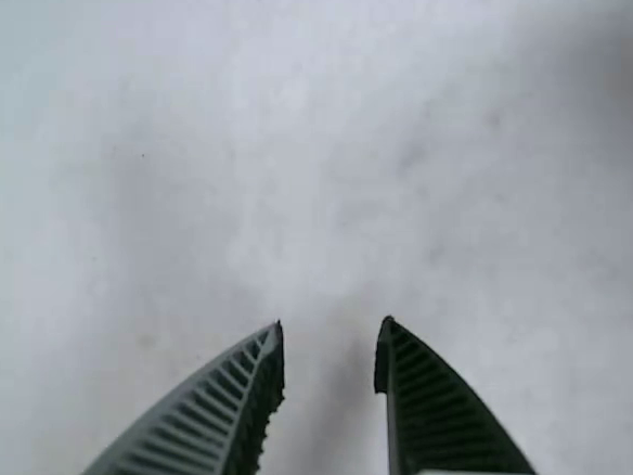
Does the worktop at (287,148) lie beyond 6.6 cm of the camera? Yep.
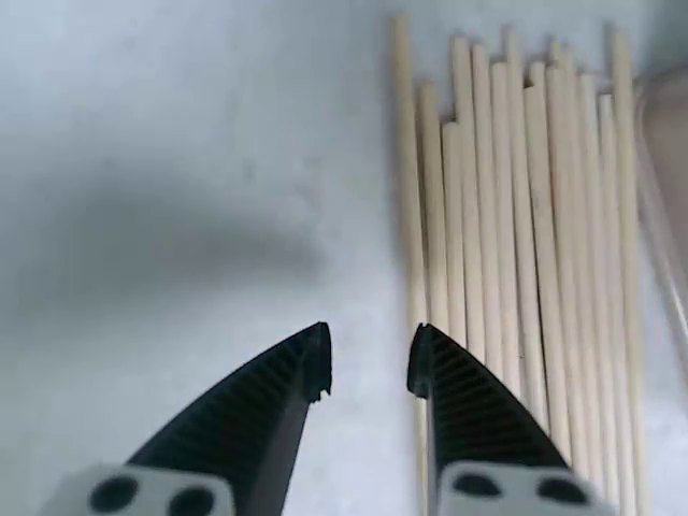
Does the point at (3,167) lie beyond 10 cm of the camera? Yep.
